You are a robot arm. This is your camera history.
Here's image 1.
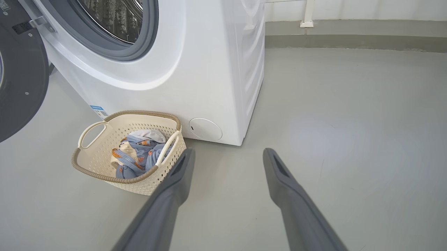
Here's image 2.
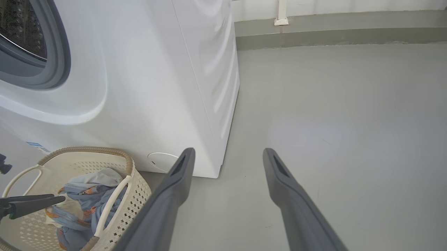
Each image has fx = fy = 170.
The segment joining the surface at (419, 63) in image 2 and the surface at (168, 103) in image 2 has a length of 91.7 cm.
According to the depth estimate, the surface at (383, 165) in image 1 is 42.9 cm from the camera.
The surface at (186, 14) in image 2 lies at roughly 21.9 cm from the camera.
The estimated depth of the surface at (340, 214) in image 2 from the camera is 33.7 cm.
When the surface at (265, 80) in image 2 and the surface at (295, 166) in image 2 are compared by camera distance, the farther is the surface at (265, 80) in image 2.
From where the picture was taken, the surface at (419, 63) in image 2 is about 61.8 cm away.
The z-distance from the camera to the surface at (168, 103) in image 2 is 24.5 cm.
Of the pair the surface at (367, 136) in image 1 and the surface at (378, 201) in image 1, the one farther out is the surface at (367, 136) in image 1.
